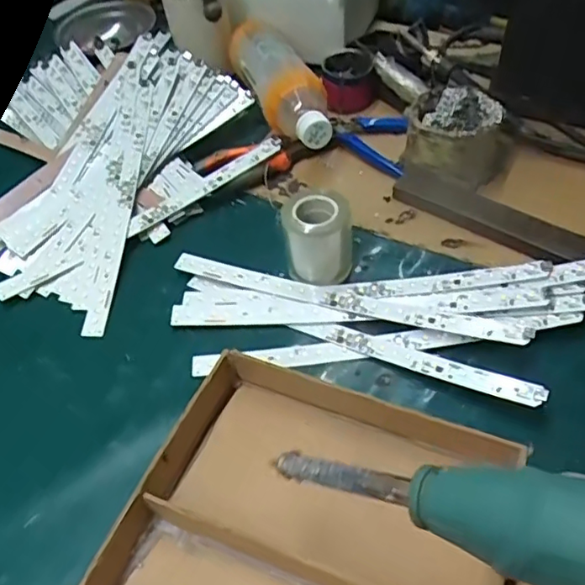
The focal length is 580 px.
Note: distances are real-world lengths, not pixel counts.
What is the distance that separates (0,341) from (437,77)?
18.96 inches

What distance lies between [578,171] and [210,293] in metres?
0.36

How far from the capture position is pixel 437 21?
0.71 m

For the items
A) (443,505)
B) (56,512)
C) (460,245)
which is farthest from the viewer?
(460,245)

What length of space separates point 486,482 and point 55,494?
279 millimetres

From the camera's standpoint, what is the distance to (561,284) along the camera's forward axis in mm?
430

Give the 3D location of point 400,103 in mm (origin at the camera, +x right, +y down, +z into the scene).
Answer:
(114, -199, 611)

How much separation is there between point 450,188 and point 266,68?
22.1 centimetres

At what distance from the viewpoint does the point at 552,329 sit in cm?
41.3

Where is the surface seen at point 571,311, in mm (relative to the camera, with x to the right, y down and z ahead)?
(200, 14, 415)

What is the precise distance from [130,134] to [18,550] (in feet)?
1.25

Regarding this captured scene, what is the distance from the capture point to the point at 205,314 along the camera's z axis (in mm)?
462

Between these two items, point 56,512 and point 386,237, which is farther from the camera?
point 386,237

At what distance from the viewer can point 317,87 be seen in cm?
54.0

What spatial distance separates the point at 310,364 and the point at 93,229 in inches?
9.54

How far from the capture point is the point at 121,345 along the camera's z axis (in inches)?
17.87

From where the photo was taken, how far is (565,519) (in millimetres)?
211

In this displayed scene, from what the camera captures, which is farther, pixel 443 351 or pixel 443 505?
pixel 443 351

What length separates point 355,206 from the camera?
527mm

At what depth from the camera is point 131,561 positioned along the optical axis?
339mm

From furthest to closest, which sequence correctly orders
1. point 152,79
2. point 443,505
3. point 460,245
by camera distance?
point 152,79, point 460,245, point 443,505

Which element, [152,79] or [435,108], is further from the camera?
[152,79]

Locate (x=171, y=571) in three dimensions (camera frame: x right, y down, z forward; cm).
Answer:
(-7.0, 16.2, 33.7)
